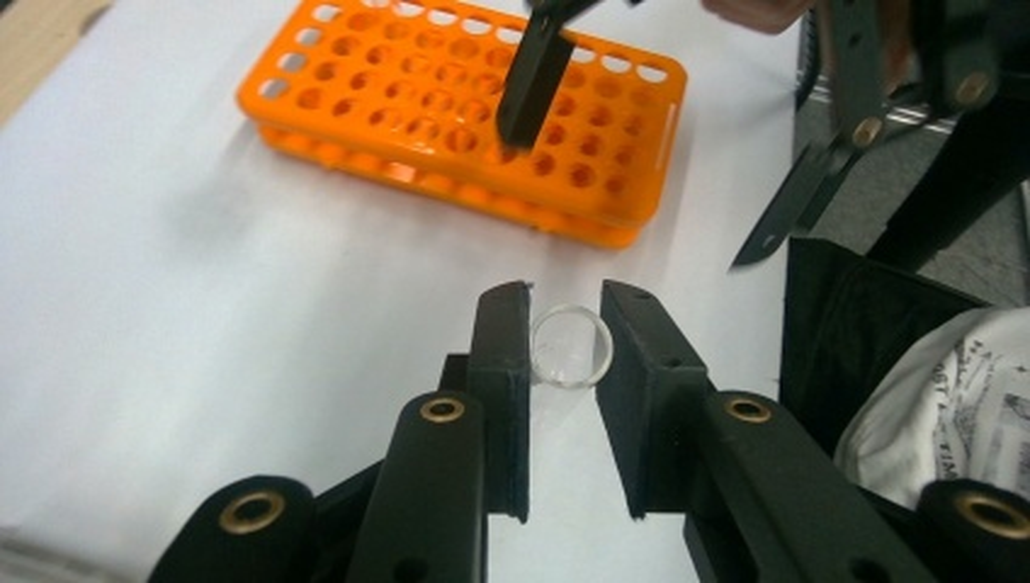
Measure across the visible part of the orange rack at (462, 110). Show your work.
Physical size ≈ 23.9 cm
Opposite edges: (271, 45), (667, 162)
Apparent size = √((667 − 271)² + (162 − 45)²) = 413 px
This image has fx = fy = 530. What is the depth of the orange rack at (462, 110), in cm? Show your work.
Distance = focal length × physical size / apparent size = 530 × 23.9 / 413 = 30.7 cm
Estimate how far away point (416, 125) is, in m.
0.294
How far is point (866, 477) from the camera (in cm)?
34.7
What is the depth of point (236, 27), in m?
0.378
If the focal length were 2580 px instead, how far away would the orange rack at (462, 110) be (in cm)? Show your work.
Distance = focal length × physical size / apparent size = 2580 × 23.9 / 413 = 149.3 cm
